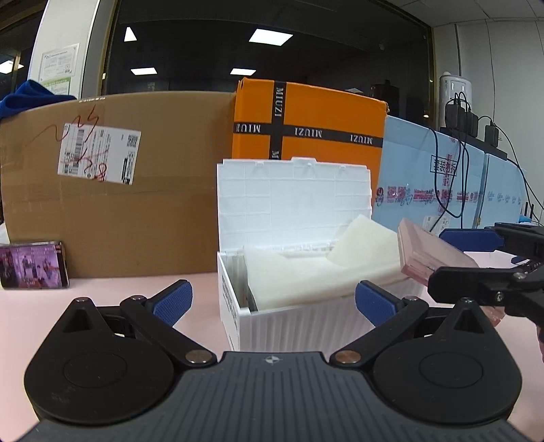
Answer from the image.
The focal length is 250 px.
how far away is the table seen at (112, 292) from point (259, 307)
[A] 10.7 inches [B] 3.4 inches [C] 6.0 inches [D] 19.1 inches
[A] 10.7 inches
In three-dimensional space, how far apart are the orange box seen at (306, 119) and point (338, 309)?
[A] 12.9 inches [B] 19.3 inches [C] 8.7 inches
[C] 8.7 inches
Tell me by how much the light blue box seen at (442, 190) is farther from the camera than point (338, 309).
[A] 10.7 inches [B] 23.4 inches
[A] 10.7 inches
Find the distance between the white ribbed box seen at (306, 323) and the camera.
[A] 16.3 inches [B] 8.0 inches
[B] 8.0 inches
